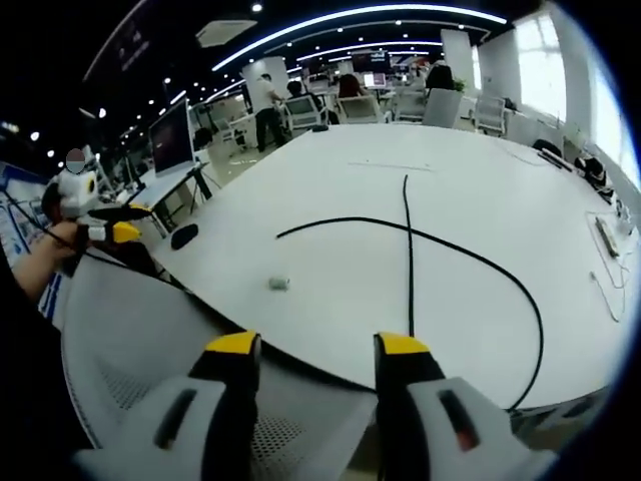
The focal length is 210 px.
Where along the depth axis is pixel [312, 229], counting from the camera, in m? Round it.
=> 0.44 m
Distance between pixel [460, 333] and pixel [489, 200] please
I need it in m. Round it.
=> 0.36 m
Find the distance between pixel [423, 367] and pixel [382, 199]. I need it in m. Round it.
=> 0.44 m
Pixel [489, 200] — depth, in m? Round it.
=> 0.39 m
